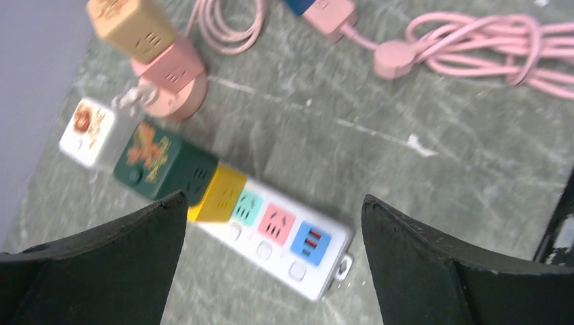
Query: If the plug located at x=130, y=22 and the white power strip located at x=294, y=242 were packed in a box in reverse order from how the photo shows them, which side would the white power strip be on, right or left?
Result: left
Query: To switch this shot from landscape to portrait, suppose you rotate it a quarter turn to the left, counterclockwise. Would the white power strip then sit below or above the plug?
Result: above
